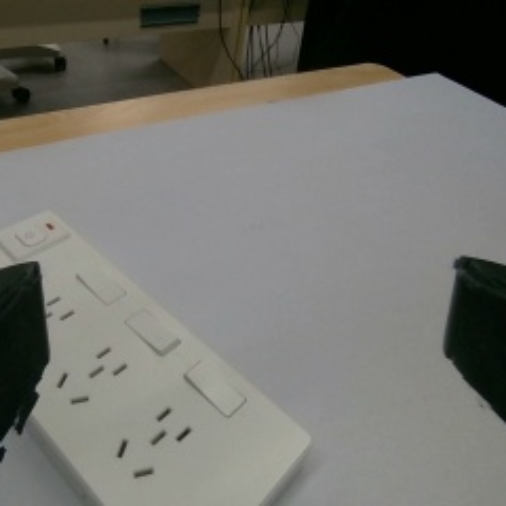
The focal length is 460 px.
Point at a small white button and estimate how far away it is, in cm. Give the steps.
Position in the image: (205, 378)
Edge pixels: (194, 366), (237, 409)
Apparent size = √((237 − 194)² + (409 − 366)²) = 61 px
Actual size ≈ 2.9 cm
Distance from the camera = focal length × actual size ÷ apparent size = 460 × 2.9 ÷ 61 = 21.9 cm
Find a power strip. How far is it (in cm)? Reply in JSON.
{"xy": [163, 433], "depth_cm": 19.9}
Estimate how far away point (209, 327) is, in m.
0.274
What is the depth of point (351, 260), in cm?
32.9
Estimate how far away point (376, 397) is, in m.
0.249
